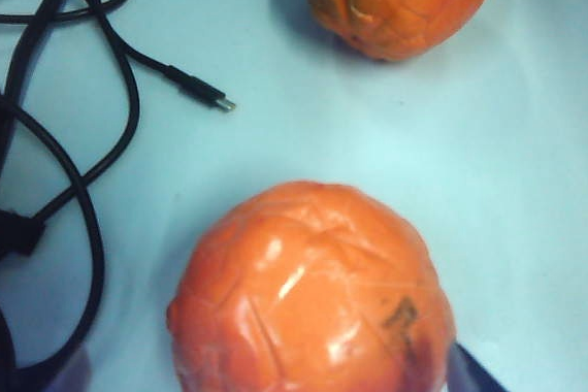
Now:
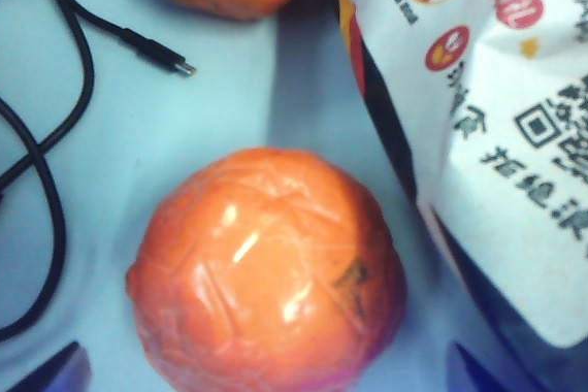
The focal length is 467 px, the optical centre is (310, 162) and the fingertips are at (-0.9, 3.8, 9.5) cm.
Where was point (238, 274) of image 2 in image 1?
[283, 311]
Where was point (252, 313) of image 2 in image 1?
[297, 353]
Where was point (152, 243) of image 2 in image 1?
[194, 277]
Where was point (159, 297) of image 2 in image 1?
[201, 333]
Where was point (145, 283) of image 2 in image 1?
[187, 318]
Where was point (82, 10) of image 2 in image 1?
[129, 49]
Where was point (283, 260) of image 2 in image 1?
[329, 297]
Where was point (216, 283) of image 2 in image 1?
[260, 320]
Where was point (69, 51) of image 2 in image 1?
[116, 87]
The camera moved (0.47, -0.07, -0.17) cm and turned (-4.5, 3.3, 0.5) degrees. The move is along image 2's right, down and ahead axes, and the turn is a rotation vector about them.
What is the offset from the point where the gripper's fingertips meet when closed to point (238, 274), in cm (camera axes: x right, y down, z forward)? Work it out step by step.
Match in image 1: (283, 311)
Lens distortion: small
Without the rotation = (283, 311) rotated by (4.5, -3.3, -0.5) degrees = (258, 272)
Shift in x = 258 - 238 = 20 px
Pixels from centre = 258 - 310 = -52 px
Depth = (focal length * move right - pixels from centre * move ahead) / shift = (467 * 0.47 - (-52) * (-0.17)) / 20 = (219.49 - 8.84) / 20 = 210.65 / 20 = 10.5 cm
Right of the camera = (x - centre x) * depth / focal length = (238 - 310) * 10.5 / 467 = -1.6 cm
Down from the camera = (y - centre y) * depth / focal length = (274 - 162) * 10.5 / 467 = 2.5 cm
Offset = (right, down, depth) - fingertips = (-1.6, 2.5, 10.5) - (-0.9, 3.8, 9.5) = (-0.7, -1.3, 1.0) cm
Would closing now pinch that exact spot? maybe
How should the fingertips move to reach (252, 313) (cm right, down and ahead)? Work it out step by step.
Match in image 1: (297, 353)
Lens distortion: small
Without the rotation = (297, 353) rotated by (4.5, -3.3, -0.5) degrees = (272, 312)
Shift in x = 272 - 252 = 20 px
Pixels from centre = 272 - 310 = -38 px
Depth = (focal length * move right - pixels from centre * move ahead) / shift = (467 * 0.47 - (-38) * (-0.17)) / 20 = (219.49 - 6.46) / 20 = 213.03 / 20 = 10.7 cm
Right of the camera = (x - centre x) * depth / focal length = (252 - 310) * 10.7 / 467 = -1.3 cm
Down from the camera = (y - centre y) * depth / focal length = (313 - 162) * 10.7 / 467 = 3.5 cm
Offset = (right, down, depth) - fingertips = (-1.3, 3.5, 10.7) - (-0.9, 3.8, 9.5) = (-0.4, -0.3, 1.2) cm
Would closing now pinch that exact spot? maybe
